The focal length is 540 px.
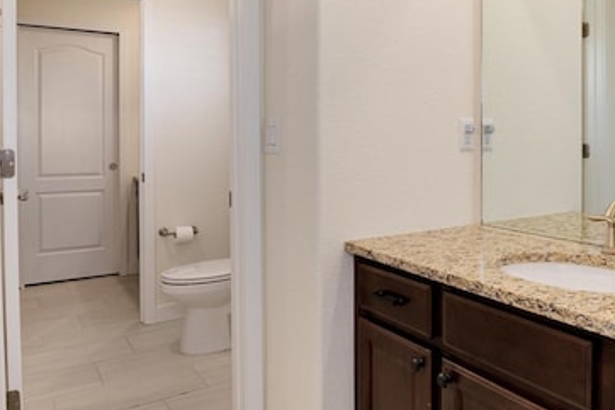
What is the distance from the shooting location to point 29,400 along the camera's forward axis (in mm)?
2758

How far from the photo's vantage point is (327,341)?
1.80m

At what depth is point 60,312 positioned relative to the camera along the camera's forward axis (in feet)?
13.4

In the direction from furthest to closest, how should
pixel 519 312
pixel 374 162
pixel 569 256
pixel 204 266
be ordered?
pixel 204 266 > pixel 374 162 > pixel 569 256 > pixel 519 312

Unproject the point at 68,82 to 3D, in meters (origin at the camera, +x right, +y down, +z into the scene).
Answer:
(-2.01, -1.06, 4.80)

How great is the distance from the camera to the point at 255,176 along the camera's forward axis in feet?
6.81

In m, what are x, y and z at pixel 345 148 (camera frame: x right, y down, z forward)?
(0.13, -0.19, 1.76)

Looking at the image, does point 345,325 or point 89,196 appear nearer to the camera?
point 345,325

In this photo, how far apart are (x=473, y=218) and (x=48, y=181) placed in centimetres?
395

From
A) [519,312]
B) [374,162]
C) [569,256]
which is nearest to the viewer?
[519,312]

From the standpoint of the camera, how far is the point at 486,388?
130cm

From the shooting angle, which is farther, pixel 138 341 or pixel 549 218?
pixel 138 341

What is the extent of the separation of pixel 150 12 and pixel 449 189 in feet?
8.36

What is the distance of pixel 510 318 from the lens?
1203 mm

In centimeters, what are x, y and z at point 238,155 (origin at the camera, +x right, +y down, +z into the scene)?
(-25, -19, 208)

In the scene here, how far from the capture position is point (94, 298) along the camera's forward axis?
442cm

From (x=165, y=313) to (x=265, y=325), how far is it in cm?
187

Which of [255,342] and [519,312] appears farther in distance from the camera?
[255,342]

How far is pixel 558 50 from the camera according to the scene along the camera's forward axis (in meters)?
1.79

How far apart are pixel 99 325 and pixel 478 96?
2.91 meters

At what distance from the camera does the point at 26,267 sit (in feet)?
15.8

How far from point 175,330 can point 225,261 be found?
552 millimetres

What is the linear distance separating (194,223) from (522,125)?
2.58 meters
